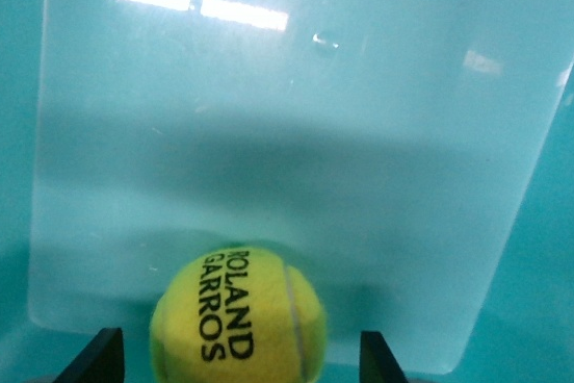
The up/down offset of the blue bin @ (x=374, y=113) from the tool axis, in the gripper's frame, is 0.09 m up.
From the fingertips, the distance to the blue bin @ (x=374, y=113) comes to 0.11 m.
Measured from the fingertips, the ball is 0.03 m away.
